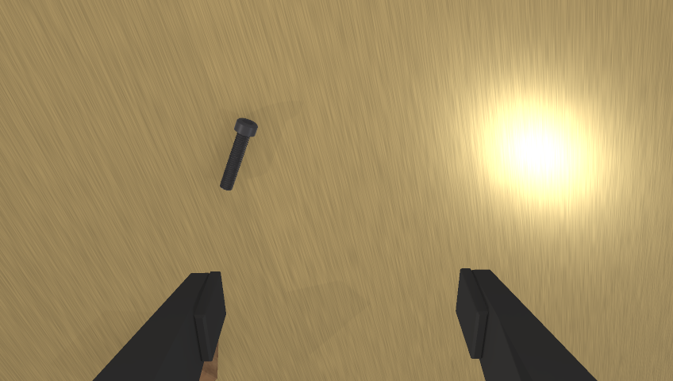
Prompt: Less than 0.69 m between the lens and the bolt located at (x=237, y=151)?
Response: yes

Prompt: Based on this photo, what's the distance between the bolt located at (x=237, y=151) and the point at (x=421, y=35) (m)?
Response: 0.15

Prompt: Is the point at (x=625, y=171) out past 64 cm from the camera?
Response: no

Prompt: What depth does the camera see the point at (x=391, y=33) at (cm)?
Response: 36

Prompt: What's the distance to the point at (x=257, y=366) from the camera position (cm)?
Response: 48

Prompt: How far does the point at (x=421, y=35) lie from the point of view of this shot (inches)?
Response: 14

